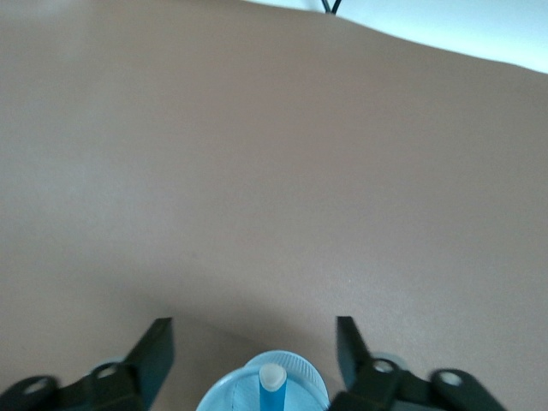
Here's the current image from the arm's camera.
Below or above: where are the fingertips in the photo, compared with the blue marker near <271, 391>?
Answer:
above
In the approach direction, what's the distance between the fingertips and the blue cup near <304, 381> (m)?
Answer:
~0.045 metres
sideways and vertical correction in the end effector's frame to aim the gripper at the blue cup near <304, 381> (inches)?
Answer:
right: 1.2 inches, then down: 2.4 inches
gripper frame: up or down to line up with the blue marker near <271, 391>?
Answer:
down
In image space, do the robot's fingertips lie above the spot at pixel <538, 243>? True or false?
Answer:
false
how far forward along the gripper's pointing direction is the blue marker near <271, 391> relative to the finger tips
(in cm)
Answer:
~0.7 centimetres
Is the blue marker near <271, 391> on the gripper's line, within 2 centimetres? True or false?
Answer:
false
